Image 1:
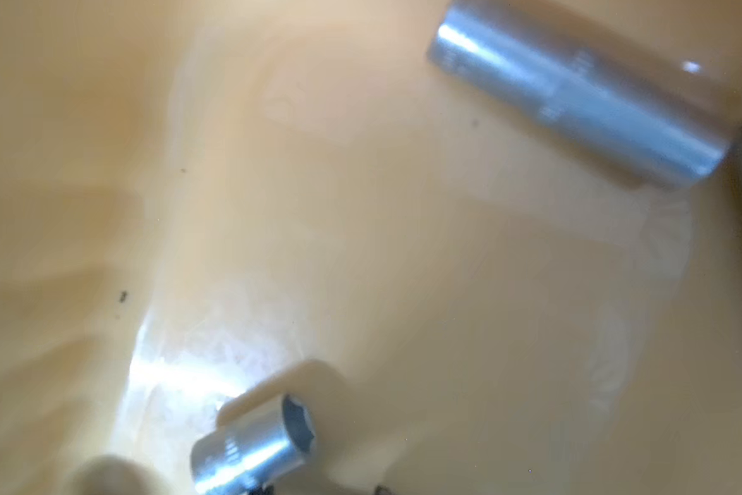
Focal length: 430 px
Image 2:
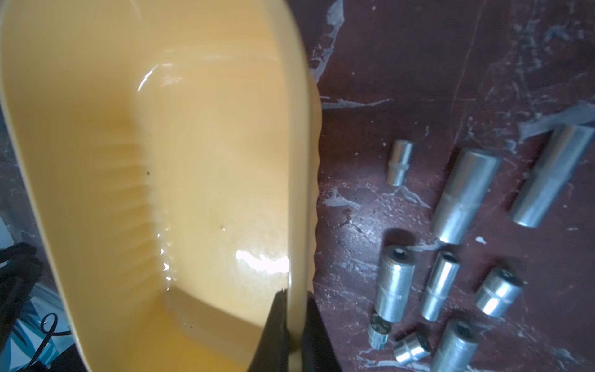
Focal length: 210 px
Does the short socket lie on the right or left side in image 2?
Right
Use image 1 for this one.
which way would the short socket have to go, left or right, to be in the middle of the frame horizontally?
Right
